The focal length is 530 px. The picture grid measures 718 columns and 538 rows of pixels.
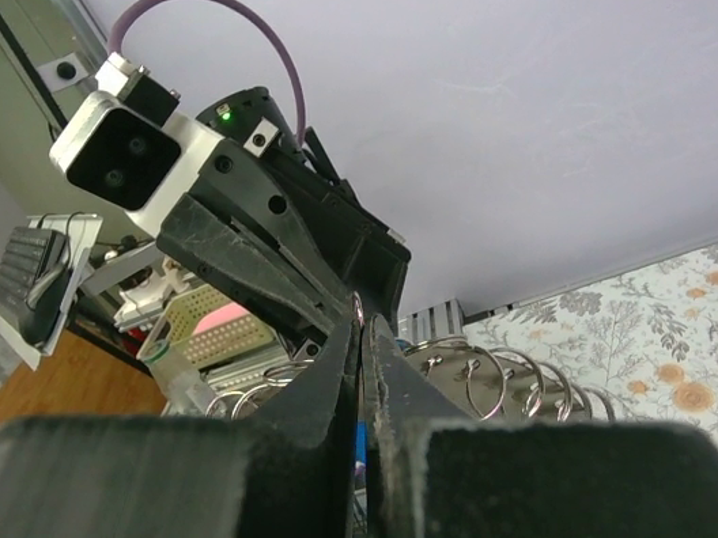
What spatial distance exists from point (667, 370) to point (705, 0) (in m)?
0.460

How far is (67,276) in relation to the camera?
2.137ft

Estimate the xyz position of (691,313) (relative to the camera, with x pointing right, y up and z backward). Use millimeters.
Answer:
(415, -55, -655)

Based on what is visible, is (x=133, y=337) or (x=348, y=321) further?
(x=133, y=337)

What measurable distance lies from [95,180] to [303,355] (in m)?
0.124

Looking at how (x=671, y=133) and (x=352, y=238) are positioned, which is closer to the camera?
(x=352, y=238)

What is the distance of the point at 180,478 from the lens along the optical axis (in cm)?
3.3

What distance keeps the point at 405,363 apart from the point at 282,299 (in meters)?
0.109

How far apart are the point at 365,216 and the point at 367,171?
0.560 m

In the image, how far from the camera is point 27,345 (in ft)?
2.167

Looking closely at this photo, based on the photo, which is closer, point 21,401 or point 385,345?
point 385,345

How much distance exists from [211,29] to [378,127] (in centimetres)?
25.9

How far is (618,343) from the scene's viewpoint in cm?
66.8

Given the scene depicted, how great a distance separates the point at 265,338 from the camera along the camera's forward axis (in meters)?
1.040

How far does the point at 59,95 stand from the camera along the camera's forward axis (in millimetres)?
733

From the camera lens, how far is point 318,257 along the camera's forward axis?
21.0 centimetres

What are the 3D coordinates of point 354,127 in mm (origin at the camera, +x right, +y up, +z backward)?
(-7, 204, -761)

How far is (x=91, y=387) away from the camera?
226.2cm

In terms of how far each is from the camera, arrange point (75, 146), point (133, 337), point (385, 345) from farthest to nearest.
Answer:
point (133, 337), point (75, 146), point (385, 345)

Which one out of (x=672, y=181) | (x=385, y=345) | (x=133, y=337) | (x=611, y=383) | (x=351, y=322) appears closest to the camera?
(x=385, y=345)

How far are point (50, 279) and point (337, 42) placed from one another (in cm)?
47.3

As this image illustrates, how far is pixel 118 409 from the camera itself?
90.78 inches

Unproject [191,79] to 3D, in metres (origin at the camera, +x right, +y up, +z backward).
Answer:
(-0.233, 0.263, -0.733)
